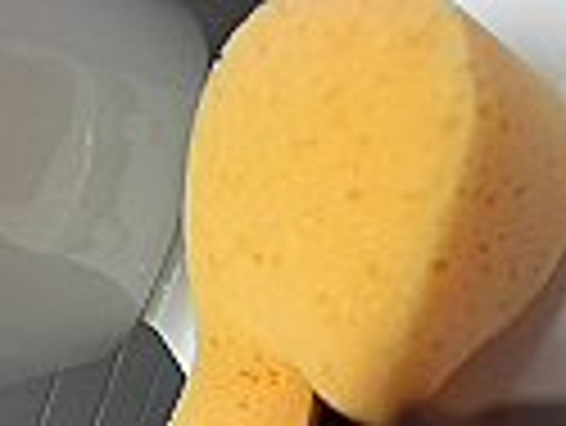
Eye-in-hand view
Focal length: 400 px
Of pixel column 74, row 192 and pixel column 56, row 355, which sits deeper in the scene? I'd go with pixel column 56, row 355.
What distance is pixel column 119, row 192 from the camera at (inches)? 11.1 in.
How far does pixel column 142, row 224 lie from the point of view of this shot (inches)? 11.9 in from the camera.
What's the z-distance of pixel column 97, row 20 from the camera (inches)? Around 10.1 in.
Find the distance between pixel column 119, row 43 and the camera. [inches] The depth is 10.5 in.
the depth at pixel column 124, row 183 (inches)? 11.1 in from the camera.
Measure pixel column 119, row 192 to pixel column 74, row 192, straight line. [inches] They're about 1.2 in apart.
